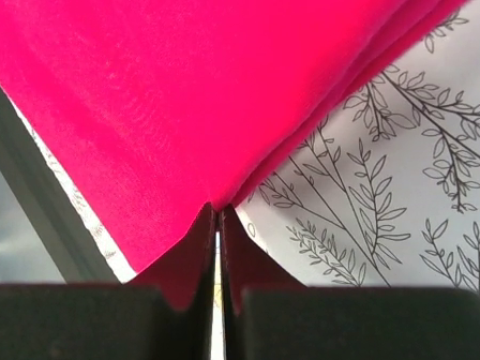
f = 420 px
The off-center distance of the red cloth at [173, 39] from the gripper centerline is 1.5cm to the left.
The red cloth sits 13.6cm from the camera.
